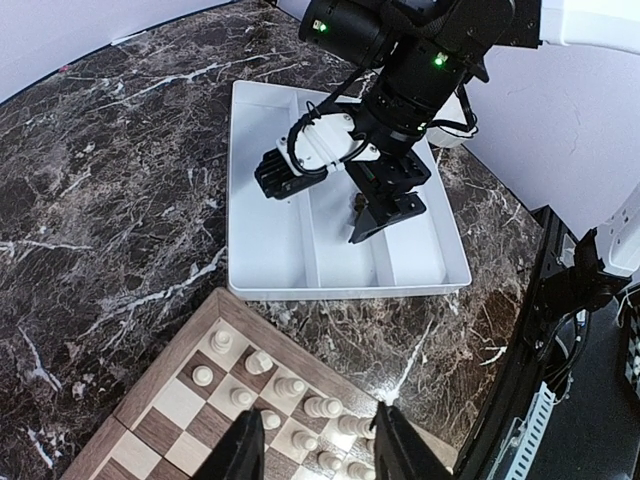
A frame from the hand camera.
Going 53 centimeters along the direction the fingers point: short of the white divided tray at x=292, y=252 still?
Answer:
No
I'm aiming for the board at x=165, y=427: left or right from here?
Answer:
left
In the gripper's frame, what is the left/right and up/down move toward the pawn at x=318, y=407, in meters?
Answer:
0.003 to the right, 0.133 down
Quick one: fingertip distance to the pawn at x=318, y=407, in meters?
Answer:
0.173
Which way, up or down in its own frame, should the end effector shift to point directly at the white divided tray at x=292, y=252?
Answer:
down
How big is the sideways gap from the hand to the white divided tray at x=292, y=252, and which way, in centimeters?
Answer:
2.3 to the left
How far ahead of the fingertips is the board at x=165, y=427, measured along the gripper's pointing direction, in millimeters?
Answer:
80
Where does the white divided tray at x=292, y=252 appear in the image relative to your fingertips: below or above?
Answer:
Above
